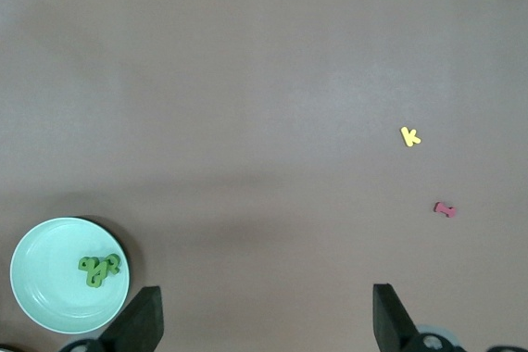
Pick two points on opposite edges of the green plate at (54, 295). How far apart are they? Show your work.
True size ≈ 19.5 cm
Edge pixels: (69, 218), (69, 333)
Size in pixels = 333 - 218 = 115 px
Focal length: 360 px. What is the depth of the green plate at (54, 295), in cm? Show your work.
Distance from the camera = focal length * true size / size in pixels = 360 * 19.5 / 115 = 61.0 cm
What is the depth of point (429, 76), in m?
0.584
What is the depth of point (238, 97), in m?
0.593
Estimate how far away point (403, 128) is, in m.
0.590
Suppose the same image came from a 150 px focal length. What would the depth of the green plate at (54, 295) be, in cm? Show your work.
Distance from the camera = focal length * true size / size in pixels = 150 * 19.5 / 115 = 25.4 cm
